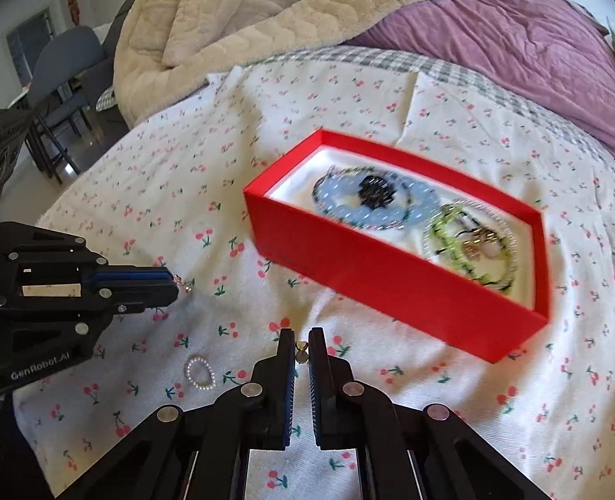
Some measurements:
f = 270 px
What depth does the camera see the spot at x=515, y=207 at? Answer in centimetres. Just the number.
14.6
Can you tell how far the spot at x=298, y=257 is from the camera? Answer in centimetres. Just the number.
16.5
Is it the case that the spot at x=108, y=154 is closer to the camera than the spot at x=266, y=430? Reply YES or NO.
NO
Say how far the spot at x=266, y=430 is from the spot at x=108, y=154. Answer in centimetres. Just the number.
51.4
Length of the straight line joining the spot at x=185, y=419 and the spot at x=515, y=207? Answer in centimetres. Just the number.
21.2
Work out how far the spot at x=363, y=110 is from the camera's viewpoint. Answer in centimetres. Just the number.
31.0
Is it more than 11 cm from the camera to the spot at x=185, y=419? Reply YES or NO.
NO
